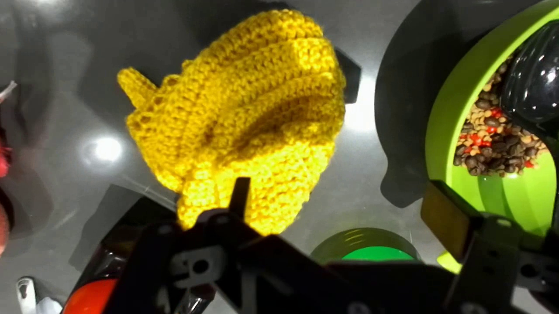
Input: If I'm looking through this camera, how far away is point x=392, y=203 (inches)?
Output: about 11.6 inches
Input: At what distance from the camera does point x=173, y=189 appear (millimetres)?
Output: about 268 millimetres
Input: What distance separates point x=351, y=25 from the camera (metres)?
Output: about 0.245 metres
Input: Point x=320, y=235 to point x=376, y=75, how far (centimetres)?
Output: about 15.6 centimetres
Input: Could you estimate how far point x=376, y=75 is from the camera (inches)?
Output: about 10.2 inches
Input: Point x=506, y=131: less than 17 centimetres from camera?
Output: no
